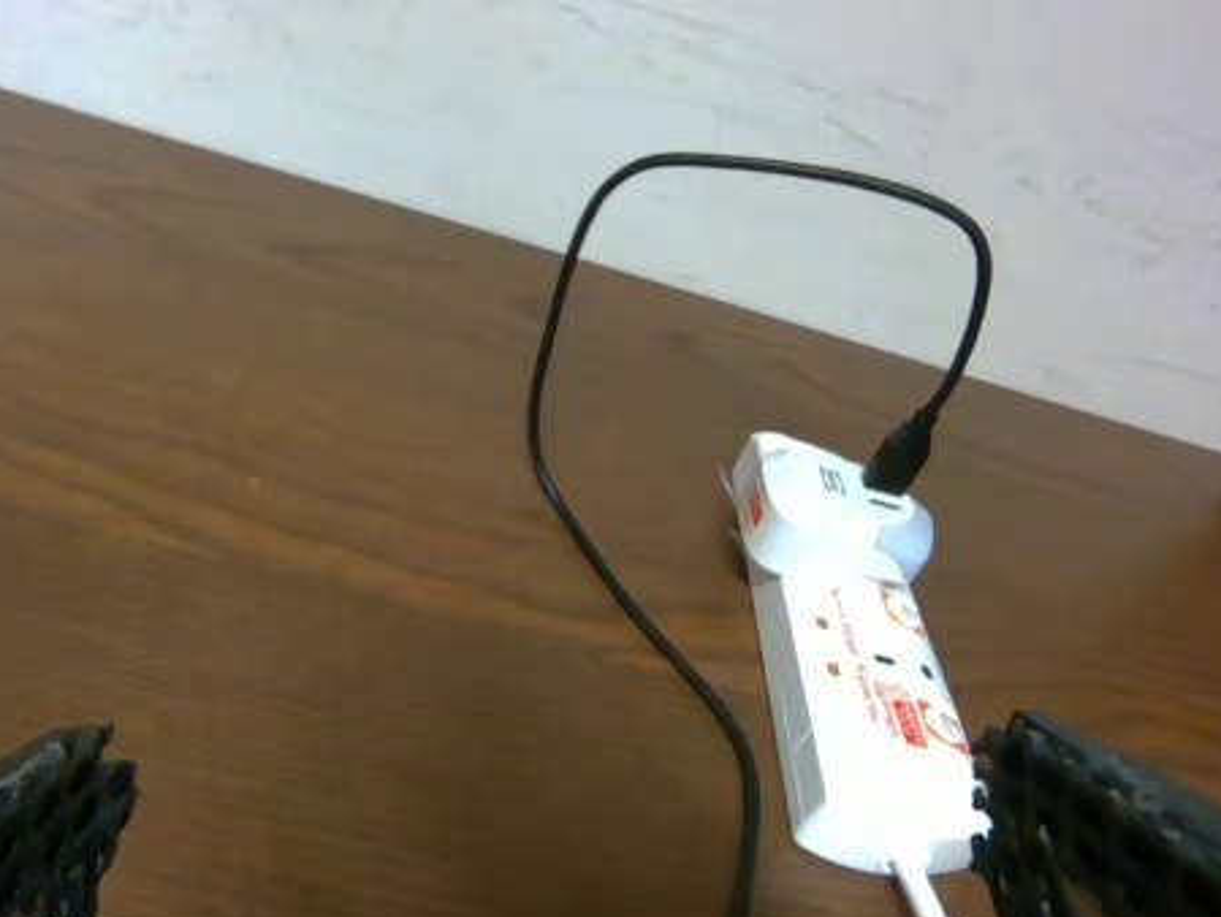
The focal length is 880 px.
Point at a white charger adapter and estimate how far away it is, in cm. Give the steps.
Location: (837, 538)
Endpoints: (773, 719), (944, 687)
Apparent span = √((944 − 773)² + (719 − 687)²) = 174 px
Actual span ≈ 6.0 cm
Distance = focal length × actual span / apparent span = 880 × 6.0 / 174 = 30.3 cm
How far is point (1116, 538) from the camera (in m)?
0.476
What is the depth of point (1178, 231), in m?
0.556
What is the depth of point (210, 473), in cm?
33.2
